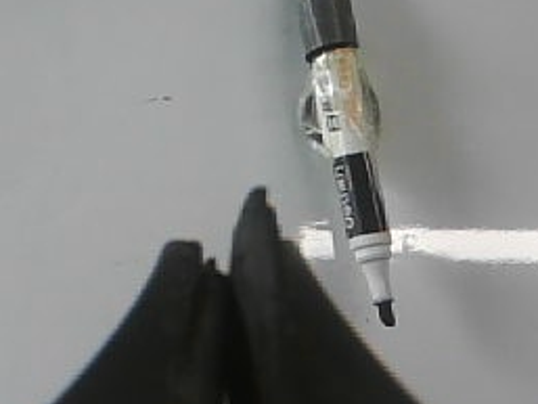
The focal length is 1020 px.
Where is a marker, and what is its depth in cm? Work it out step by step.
Pixel: (342, 93)
Endpoints: (322, 144), (374, 131)
Size in pixels = √((374 − 322)² + (144 − 131)²) = 54 px
Real size ≈ 1.9 cm
Depth = focal length × real size ÷ size in pixels = 1020 × 1.9 ÷ 54 = 35.9 cm
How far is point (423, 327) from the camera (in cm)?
36.9
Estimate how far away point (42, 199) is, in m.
0.378
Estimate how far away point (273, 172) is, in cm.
38.1
